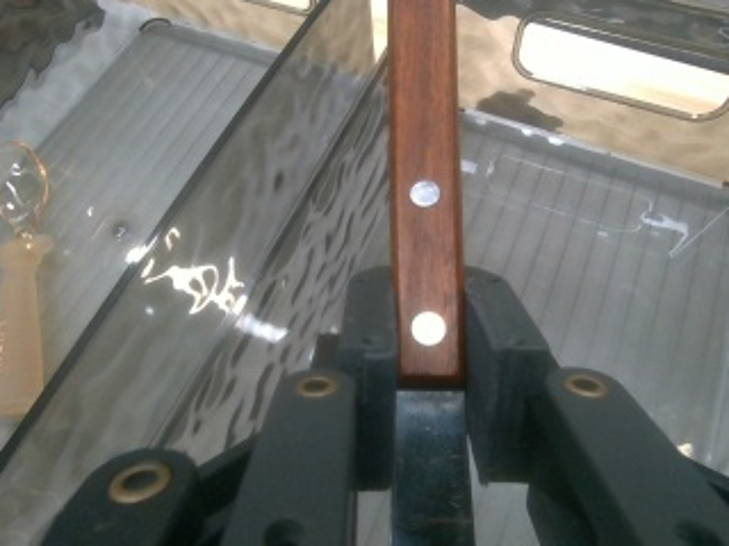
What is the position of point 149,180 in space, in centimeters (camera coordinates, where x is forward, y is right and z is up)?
(24.5, -10.5, 4.5)

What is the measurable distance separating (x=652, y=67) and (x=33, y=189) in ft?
0.91

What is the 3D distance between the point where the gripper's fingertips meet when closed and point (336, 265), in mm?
83

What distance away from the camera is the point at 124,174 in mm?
248

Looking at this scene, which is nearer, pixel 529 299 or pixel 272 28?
pixel 529 299

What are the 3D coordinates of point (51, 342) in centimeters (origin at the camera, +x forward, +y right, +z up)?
(20.9, -13.0, -2.9)

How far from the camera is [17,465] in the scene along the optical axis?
12.3 cm

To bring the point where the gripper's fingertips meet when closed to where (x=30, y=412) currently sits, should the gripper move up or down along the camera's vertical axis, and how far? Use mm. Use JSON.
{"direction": "down", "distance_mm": 28}

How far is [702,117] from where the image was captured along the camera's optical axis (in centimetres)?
19.4

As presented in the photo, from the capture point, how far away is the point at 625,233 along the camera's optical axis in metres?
0.21

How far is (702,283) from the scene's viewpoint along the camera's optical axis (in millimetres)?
200

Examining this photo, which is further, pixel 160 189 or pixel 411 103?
pixel 160 189

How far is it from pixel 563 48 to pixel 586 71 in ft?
0.05

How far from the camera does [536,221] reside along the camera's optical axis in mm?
220

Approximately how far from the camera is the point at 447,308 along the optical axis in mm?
91

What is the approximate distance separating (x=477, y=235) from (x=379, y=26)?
4.23 inches

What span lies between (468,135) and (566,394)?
0.20 meters

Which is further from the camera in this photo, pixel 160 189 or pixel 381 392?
pixel 160 189

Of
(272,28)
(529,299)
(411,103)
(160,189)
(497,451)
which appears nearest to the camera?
(497,451)

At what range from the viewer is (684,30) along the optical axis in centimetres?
17.1

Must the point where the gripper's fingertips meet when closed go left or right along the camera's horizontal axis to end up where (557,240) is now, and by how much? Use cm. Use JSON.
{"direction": "right", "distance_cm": 7.2}

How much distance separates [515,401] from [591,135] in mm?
192

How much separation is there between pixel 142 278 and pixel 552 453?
118mm

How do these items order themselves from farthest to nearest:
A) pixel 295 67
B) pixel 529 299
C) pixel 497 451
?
pixel 529 299, pixel 295 67, pixel 497 451

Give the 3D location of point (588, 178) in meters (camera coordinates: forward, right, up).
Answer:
(0.225, 0.104, 0.044)

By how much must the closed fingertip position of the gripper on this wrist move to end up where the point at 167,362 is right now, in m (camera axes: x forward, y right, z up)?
(0.057, -0.079, -0.024)

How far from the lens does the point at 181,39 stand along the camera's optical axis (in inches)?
11.26
